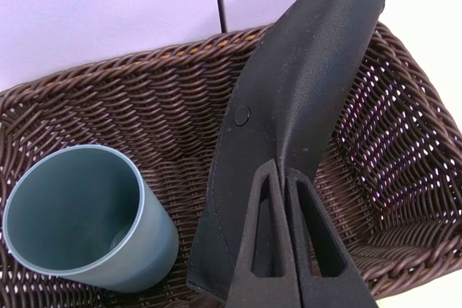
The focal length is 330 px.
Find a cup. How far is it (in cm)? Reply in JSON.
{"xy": [91, 232], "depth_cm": 24.6}
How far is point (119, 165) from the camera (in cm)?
20.2
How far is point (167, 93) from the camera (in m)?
0.255
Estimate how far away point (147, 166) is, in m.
0.310
